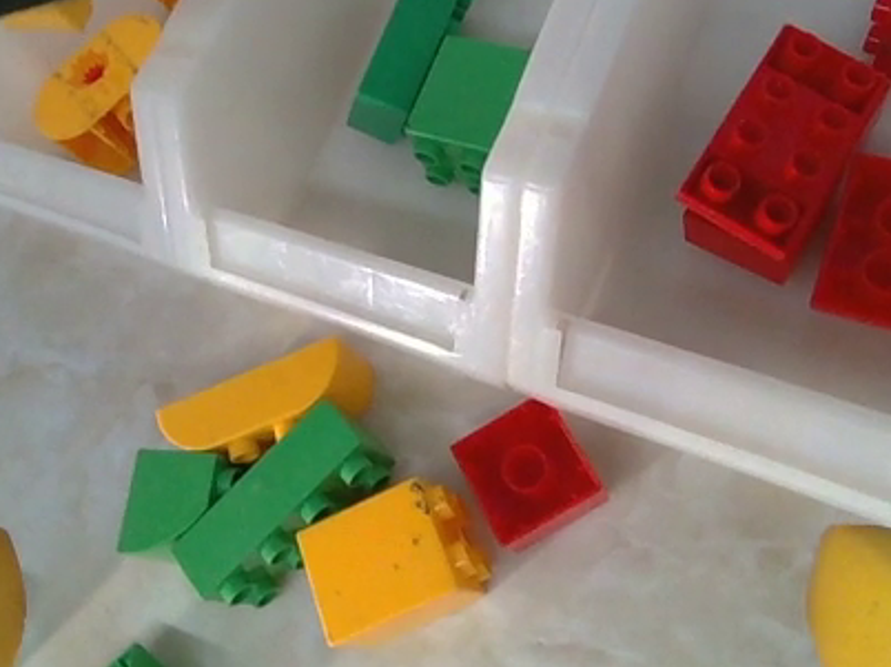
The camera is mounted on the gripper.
Prompt: If this image were projected onto a thin screen and watched from in front of the screen, would the orange brick at (391, 559) appear to the left or right of the small red brick at (528, 473)?
A: right B: left
Response: B: left

Prompt: If this photo were printed on clear film and viewed from the front, would the small red brick at (528, 473) be on the left or right of the orange brick at (391, 559)?
A: left B: right
Response: B: right

Prompt: In the picture, is moving to the long green brick at (269, 499) from the centre a move towards or away from the right edge?
A: towards B: away from
Response: B: away from

